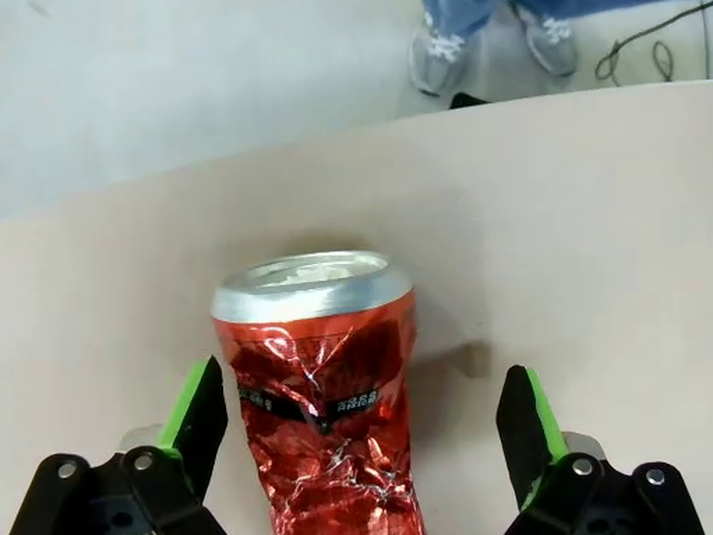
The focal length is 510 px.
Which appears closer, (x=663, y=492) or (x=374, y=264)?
(x=663, y=492)

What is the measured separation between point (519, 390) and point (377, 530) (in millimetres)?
52

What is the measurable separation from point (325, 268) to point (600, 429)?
104 mm

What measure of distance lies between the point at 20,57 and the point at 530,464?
1.163m

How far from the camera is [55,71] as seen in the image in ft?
2.829

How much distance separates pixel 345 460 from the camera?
0.392 ft

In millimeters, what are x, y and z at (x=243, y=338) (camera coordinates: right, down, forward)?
(-25, 16, 112)

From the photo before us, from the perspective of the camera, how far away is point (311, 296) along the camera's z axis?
11.0cm

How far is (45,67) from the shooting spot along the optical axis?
2.818 feet

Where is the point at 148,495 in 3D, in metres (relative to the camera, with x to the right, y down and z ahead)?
(-0.040, 0.045, 0.087)

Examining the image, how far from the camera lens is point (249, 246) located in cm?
13.4

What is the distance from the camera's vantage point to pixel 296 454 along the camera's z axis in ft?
0.392

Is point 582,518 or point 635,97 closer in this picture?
point 582,518

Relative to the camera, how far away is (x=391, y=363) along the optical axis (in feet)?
0.388

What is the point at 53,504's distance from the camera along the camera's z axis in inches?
3.11

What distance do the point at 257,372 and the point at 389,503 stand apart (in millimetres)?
50

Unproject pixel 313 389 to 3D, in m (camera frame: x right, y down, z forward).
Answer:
(-0.010, 0.027, 0.112)

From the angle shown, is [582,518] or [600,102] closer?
[582,518]

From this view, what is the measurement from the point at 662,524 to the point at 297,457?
0.283 ft

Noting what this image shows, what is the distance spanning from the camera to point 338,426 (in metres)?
0.117

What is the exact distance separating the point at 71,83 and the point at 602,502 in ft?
3.562
